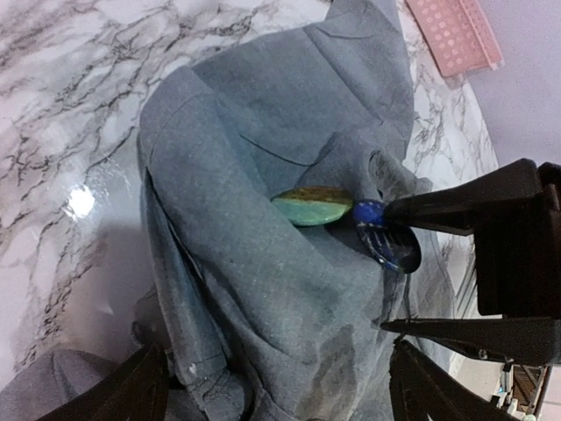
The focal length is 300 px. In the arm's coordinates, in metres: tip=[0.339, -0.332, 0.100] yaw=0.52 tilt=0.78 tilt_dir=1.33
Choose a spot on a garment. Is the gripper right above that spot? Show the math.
Garment: at (275, 306)
Where the gripper would land: (274, 357)
Offset right in the picture: about 0.003 m
Offset up in the picture: about 0.018 m
Picture right, in the arm's axes = (cos(yaw), sin(yaw)) = (cos(0.52), sin(0.52)) = (0.868, 0.497)
Picture up, in the arm's axes = (-sin(yaw), cos(yaw)) = (-0.497, 0.868)
Move = offset right * picture right + offset up * picture up = 0.003 * (0.868, 0.497) + 0.018 * (-0.497, 0.868) = (-0.006, 0.017) m
Target = tip + move = (0.339, -0.332) + (-0.006, 0.017) = (0.333, -0.315) m
Distance to move = sqrt((-0.006)^2 + 0.017^2) = 0.018 m
Lined up (within 0.02 m)? 0.018 < 0.02, so yes
